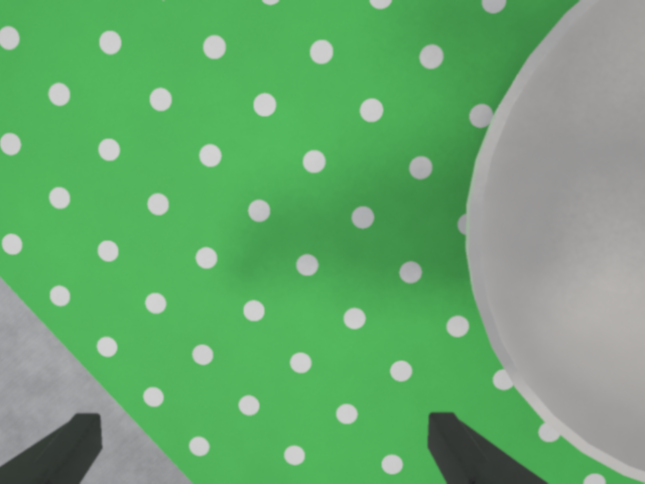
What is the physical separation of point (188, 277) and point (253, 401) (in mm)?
59

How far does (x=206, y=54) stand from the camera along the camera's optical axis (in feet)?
0.586

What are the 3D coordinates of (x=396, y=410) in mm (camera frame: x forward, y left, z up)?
(198, -30, -69)

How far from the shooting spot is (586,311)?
0.615 ft

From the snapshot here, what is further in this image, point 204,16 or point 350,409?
point 350,409

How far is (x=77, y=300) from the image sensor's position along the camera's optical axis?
0.190 metres

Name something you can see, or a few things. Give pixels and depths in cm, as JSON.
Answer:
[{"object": "bowl", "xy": [606, 235], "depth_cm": 18.6}]

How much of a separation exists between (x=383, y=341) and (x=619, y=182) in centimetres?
10.5

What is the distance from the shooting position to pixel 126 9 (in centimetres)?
17.6

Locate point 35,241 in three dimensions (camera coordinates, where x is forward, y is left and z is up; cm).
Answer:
(18.7, 11.8, 0.0)

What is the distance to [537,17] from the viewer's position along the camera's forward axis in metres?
0.179

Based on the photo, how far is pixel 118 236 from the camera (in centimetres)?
18.7

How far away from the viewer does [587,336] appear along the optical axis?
0.182 metres

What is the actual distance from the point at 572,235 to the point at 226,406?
0.152 meters

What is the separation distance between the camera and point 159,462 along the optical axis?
3.616ft

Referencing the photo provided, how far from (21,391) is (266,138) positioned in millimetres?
1199
